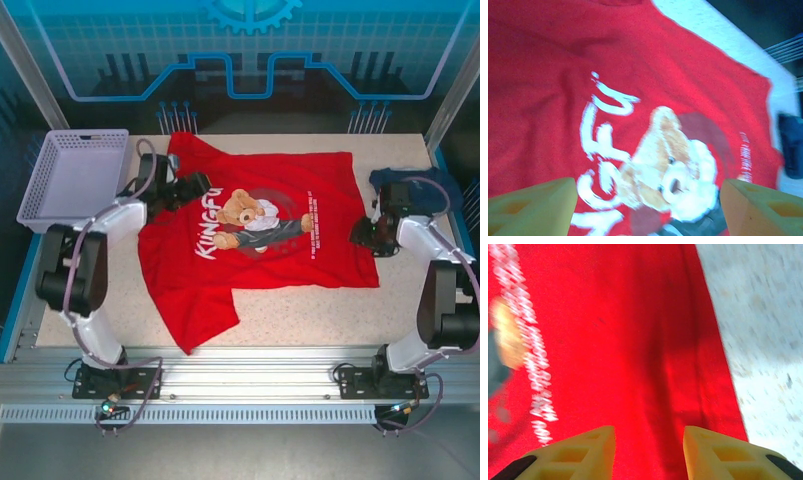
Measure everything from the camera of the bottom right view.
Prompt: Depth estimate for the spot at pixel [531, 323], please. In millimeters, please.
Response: 168 mm

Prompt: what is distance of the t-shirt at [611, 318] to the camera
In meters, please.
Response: 0.147 m

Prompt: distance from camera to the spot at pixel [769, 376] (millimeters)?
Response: 127 mm

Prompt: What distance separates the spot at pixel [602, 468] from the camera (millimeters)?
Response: 72 mm

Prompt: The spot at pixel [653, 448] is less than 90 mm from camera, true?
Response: no

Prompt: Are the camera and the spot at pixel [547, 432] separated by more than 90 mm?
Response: yes

